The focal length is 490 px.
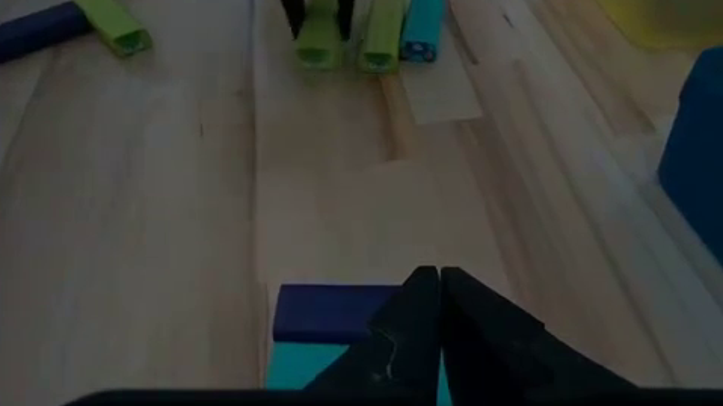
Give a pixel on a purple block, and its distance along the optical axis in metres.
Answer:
[332, 311], 0.199 metres

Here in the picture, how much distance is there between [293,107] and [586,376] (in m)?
0.27

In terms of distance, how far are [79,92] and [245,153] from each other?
12.8 cm

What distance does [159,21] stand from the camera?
1.217ft

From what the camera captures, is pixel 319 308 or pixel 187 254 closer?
pixel 319 308

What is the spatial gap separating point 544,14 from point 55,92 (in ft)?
1.11

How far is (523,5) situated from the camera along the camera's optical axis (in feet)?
1.21

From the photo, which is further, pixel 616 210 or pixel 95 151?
pixel 95 151

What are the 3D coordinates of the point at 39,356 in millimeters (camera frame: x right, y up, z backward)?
(-132, -63, -208)

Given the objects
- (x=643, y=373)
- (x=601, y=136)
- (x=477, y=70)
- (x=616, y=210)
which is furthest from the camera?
(x=477, y=70)

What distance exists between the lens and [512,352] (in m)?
0.07

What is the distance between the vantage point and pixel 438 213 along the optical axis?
0.24 m

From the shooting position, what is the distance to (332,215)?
24.8 cm

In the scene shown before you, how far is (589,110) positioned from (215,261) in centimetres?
22.8

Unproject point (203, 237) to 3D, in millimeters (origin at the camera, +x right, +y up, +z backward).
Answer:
(-76, -17, -243)

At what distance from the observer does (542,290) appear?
0.21m

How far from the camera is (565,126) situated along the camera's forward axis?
28.1 cm

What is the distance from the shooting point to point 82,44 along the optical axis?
35.5cm
